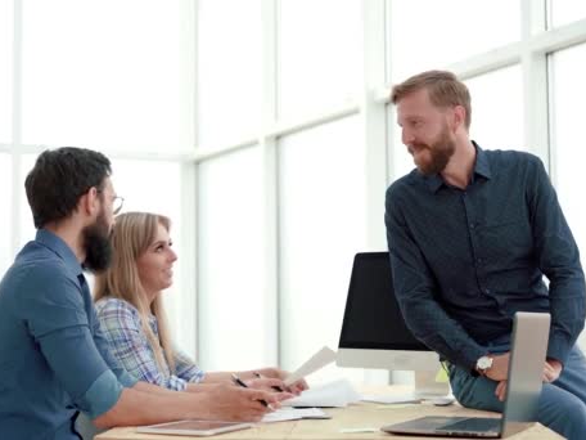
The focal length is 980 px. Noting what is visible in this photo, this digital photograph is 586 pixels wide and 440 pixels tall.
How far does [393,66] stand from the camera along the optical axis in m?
5.22

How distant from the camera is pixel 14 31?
6948 mm

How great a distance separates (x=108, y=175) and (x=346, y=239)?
2994 millimetres

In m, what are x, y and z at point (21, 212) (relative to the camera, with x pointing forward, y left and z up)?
(6.86, 1.88, 0.05)

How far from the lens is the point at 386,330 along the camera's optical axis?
3437 millimetres

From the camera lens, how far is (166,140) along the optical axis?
754 cm

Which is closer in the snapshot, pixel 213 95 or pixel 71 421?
pixel 71 421

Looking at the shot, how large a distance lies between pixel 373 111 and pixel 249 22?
1.95m

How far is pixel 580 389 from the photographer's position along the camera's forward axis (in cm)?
261

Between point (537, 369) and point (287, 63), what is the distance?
445cm

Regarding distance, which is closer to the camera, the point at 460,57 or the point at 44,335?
the point at 44,335

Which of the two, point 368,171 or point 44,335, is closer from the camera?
point 44,335

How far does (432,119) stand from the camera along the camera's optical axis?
9.18ft

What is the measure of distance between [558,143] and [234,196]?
3.41 meters

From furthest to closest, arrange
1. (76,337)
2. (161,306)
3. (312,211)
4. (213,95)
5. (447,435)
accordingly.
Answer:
(213,95)
(312,211)
(161,306)
(76,337)
(447,435)

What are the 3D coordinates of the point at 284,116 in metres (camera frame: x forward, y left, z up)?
(6.25, 0.05, 0.66)

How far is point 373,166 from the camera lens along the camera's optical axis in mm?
5189

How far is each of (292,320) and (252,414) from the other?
12.9 feet

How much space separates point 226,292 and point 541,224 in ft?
15.2

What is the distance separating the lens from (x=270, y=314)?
21.0 ft

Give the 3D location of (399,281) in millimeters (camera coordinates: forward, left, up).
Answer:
(2791, -301, -174)

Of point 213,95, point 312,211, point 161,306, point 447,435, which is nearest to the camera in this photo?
point 447,435

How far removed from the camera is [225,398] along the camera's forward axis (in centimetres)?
240
